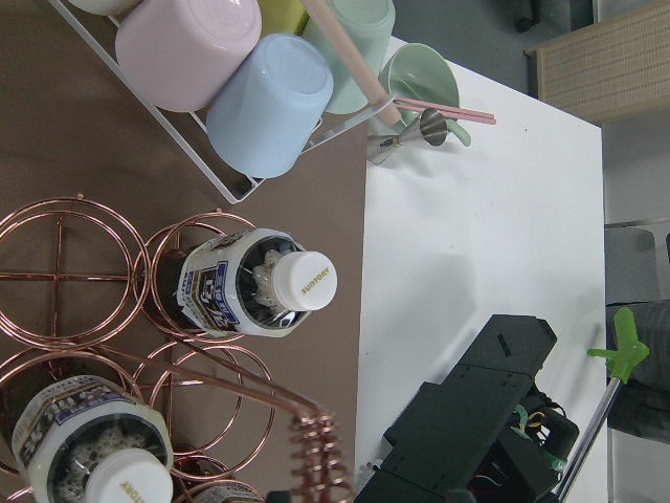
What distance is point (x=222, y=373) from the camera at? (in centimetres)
44.8

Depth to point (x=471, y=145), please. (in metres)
0.815

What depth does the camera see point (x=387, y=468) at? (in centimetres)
58.3

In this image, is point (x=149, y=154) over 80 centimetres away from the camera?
no

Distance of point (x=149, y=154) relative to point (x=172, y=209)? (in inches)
2.0

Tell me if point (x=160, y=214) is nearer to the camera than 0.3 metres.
no

